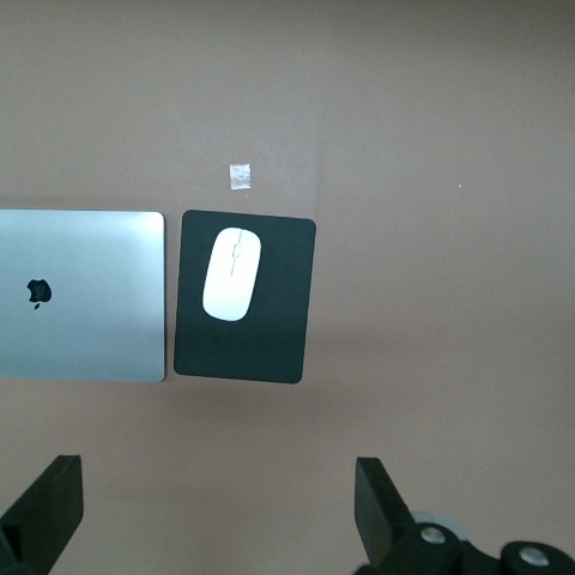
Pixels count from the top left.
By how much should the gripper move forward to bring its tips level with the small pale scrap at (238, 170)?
16.1 in.
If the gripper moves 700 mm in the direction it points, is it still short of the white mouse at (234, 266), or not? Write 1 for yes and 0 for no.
0
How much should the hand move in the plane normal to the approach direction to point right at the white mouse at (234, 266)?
0.4 in left; 2.3 in up.
